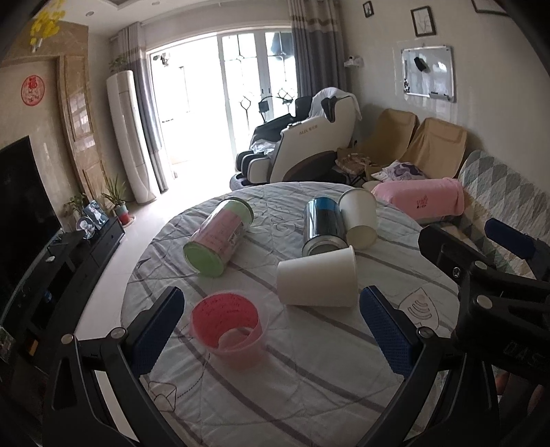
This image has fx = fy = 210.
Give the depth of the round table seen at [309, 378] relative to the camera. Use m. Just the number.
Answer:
0.166
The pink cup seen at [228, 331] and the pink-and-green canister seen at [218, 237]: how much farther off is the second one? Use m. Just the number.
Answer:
0.070
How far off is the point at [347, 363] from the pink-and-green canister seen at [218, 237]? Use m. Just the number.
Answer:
0.228
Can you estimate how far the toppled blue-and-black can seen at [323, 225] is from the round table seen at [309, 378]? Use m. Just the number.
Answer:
0.194
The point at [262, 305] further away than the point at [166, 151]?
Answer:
No
